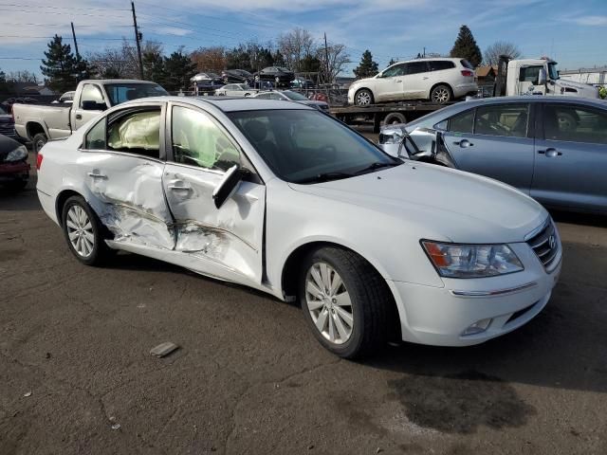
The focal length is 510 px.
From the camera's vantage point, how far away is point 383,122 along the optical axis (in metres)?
17.0

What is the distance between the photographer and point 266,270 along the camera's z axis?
3461 mm

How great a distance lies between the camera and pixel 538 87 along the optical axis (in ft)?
58.4

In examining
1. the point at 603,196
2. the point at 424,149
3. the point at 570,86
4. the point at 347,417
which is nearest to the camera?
the point at 347,417

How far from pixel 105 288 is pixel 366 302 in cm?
261

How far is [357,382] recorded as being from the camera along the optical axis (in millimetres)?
2959

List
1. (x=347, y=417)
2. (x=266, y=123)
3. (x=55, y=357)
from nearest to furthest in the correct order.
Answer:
(x=347, y=417) < (x=55, y=357) < (x=266, y=123)

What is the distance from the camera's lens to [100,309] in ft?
13.2

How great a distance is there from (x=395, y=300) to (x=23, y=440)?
207 cm

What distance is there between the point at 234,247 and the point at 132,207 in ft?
4.08

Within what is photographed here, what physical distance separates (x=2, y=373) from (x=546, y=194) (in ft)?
18.6

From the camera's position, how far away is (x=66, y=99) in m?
15.4

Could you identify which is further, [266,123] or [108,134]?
[108,134]

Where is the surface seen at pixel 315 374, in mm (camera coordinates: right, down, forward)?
(71, 889, 3055)

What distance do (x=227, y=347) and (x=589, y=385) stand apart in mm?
2203

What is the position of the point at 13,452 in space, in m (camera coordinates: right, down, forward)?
(-1.41, 1.10, 2.47)

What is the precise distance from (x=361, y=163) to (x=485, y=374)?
69.7 inches

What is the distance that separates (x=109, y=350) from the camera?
340 centimetres

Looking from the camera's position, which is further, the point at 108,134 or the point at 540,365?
the point at 108,134

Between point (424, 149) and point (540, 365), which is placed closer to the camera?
point (540, 365)

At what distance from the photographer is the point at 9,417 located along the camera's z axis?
2721 mm

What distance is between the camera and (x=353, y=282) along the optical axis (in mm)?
2920

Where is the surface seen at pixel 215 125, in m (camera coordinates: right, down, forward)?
(-0.66, -0.77, 3.80)
